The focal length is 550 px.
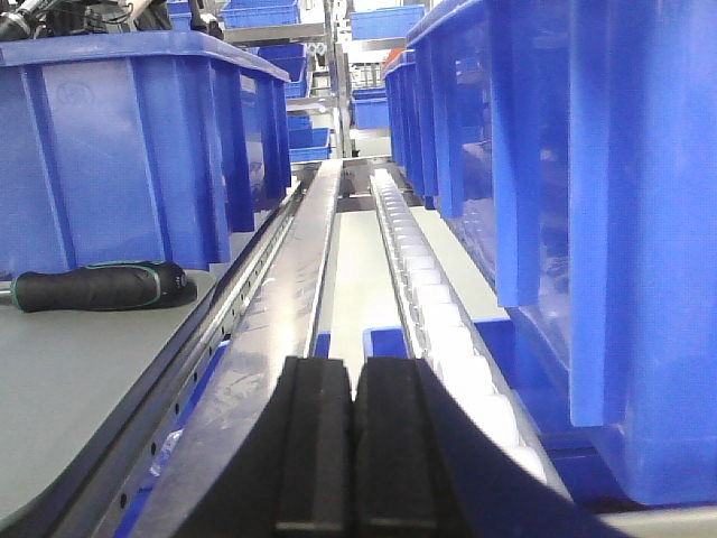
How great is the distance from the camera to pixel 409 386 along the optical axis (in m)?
0.094

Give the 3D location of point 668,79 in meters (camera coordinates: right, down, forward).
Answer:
(0.081, -0.045, 0.146)

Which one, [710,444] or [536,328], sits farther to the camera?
[536,328]

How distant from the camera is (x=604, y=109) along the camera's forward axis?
0.171 m

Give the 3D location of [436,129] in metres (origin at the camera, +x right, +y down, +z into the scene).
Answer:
(0.062, -0.097, 0.445)

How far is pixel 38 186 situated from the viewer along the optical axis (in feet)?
1.195

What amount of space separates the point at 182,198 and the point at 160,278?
57 mm

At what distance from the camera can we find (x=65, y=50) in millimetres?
335

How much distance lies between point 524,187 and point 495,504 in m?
0.213

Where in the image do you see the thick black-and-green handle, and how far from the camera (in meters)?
(102, 287), 0.341 meters

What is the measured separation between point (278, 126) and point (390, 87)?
0.377m

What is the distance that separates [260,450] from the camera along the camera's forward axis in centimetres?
7.9

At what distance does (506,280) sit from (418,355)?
6.1 cm

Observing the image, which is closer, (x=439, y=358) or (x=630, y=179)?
(x=630, y=179)

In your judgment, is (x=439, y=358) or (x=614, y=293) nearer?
(x=614, y=293)

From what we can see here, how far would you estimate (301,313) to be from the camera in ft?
1.206

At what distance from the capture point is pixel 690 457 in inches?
7.06

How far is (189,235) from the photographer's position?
372 mm
